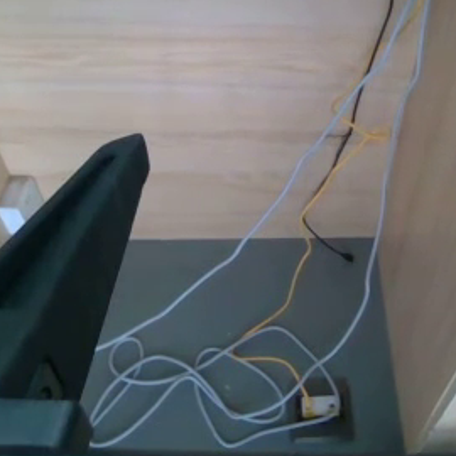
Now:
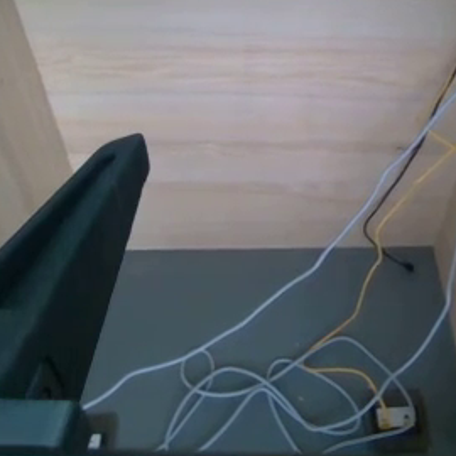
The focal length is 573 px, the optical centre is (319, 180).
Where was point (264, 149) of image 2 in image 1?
[191, 138]
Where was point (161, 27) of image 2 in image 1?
[72, 15]
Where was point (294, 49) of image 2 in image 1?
[208, 37]
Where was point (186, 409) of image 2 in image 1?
[111, 396]
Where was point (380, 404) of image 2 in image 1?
[303, 392]
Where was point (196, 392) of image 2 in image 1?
[122, 380]
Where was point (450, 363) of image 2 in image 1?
[380, 353]
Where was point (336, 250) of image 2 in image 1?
[276, 241]
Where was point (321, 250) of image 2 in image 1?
[261, 241]
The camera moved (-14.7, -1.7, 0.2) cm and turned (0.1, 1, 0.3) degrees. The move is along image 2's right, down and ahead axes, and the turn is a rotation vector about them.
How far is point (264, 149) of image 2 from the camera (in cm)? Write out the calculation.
Same point in image 1: (191, 138)
Lens distortion: small
Corrected for the turn = (191, 138) rotated by (-0.1, -1, -0.3) degrees = (180, 140)
Disparity in x = 180 - 264 = -84 px
Pixels from centre = 180 - 319 = -139 px
Depth = (focal length * move right - pixels from centre * move ahead) / disparity = (573 * (-14.7) - (-139) * 0.2) / (-84) = (-8423.1 - (-27.8)) / (-84) = -8395.3 / (-84) = 99.9 cm
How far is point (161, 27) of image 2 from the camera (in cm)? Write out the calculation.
Same point in image 1: (72, 15)
Lens distortion: small
Corrected for the turn = (72, 15) rotated by (-0.1, -1, -0.3) degrees = (59, 16)
Disparity in x = 59 - 161 = -102 px
Pixels from centre = 59 - 319 = -260 px
Depth = (focal length * move right - pixels from centre * move ahead) / disparity = (573 * (-14.7) - (-260) * 0.2) / (-102) = (-8423.1 - (-52)) / (-102) = -8371.1 / (-102) = 82.1 cm
